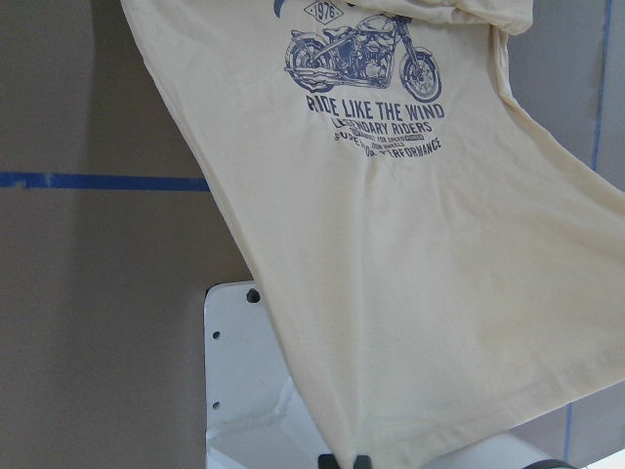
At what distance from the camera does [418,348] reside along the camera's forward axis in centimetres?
32.0

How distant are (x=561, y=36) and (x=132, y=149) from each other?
496 mm

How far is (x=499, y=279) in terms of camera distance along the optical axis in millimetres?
394

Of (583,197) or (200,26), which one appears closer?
(200,26)

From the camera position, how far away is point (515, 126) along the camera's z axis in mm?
492

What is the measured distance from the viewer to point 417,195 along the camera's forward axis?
40.1cm

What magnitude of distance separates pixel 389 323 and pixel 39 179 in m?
0.26

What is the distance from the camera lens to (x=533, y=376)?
1.076 feet

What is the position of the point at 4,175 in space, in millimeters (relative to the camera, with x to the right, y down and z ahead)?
(-200, -40, 294)

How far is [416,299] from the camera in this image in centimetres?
34.2

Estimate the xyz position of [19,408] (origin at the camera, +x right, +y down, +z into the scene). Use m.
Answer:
(-0.204, 0.119, 0.313)

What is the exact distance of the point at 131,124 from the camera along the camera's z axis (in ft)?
1.07

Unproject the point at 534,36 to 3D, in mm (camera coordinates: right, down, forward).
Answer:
(247, -223, 504)

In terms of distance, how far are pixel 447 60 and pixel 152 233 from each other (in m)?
0.33

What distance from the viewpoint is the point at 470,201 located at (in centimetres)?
42.6

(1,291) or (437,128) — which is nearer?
(1,291)

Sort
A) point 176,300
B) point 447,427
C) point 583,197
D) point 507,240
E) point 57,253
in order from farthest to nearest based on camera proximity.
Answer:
point 583,197 → point 507,240 → point 176,300 → point 57,253 → point 447,427

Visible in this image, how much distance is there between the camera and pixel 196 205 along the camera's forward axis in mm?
350

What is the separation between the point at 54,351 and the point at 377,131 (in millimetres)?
306

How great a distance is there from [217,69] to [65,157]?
0.402 feet

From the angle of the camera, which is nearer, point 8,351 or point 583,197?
point 8,351

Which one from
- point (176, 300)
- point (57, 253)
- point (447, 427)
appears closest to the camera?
point (447, 427)

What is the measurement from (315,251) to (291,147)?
0.09 metres
